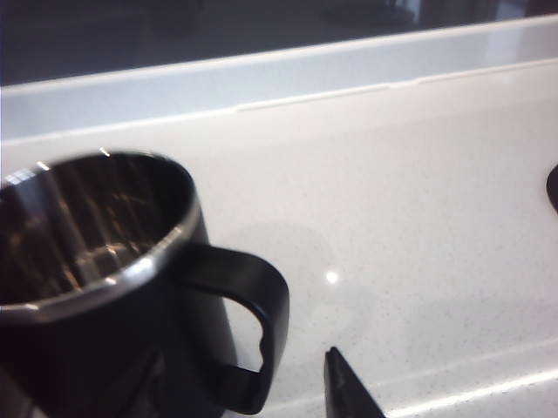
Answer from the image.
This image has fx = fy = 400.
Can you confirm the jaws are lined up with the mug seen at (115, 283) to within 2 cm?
No

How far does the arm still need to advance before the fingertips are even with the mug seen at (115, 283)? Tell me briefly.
2.0 cm in the pointing direction.

